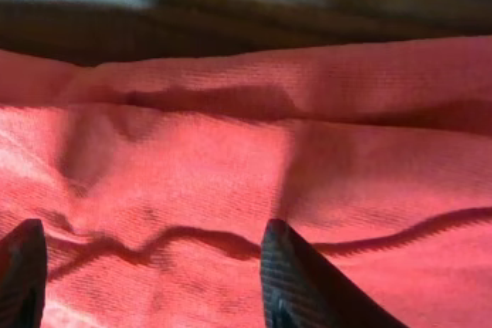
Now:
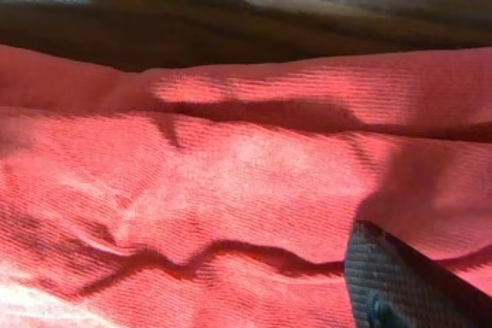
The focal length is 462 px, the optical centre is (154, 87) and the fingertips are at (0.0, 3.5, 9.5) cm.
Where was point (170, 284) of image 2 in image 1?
[127, 270]
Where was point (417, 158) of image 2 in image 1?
[351, 143]
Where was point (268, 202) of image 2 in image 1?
[217, 188]
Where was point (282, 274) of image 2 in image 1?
[232, 257]
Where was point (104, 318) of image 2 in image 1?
[63, 305]
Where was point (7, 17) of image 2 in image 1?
out of view
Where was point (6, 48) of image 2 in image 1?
out of view
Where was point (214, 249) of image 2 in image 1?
[168, 235]
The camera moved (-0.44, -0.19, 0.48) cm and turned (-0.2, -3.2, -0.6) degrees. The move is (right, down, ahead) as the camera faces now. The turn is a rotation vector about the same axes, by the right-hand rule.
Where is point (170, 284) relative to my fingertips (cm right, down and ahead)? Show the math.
Match in image 1: (127, 270)
Lens distortion: small
Corrected for the turn = (127, 270) rotated by (0.2, 3.2, 0.6) degrees = (151, 268)
Disparity in x = 151 - 170 = -19 px
Pixels from centre = 151 - 154 = -3 px
Depth = (focal length · move right - pixels from centre · move ahead) / disparity = (462 · (-0.44) - (-3) · 0.48) / (-19) = (-203.28 - (-1.44)) / (-19) = -201.84 / (-19) = 10.6 cm
Right of the camera = (x - centre x) · depth / focal length = (170 - 154) · 10.6 / 462 = 0.4 cm
Down from the camera = (y - centre y) · depth / focal length = (284 - 87) · 10.6 / 462 = 4.5 cm
From the fingertips = (right, down, depth) - fingertips = (0.4, 4.5, 10.6) - (0.0, 3.5, 9.5) = (0.4, 1.0, 1.1) cm
Between the fingers? maybe
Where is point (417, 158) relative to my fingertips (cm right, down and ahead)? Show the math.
Match in image 1: (351, 143)
Lens distortion: small
Corrected for the turn = (351, 143) rotated by (0.2, 3.2, 0.6) degrees = (382, 145)
Disparity in x = 382 - 417 = -35 px
Pixels from centre = 382 - 154 = 228 px
Depth = (focal length · move right - pixels from centre · move ahead) / disparity = (462 · (-0.44) - 228 · 0.48) / (-35) = (-203.28 - 109.44) / (-35) = -312.72 / (-35) = 8.9 cm
Right of the camera = (x - centre x) · depth / focal length = (417 - 154) · 8.9 / 462 = 5.1 cm
Down from the camera = (y - centre y) · depth / focal length = (158 - 87) · 8.9 / 462 = 1.4 cm
From the fingertips = (right, down, depth) - fingertips = (5.1, 1.4, 8.9) - (0.0, 3.5, 9.5) = (5.1, -2.1, -0.6) cm
Between the fingers? no
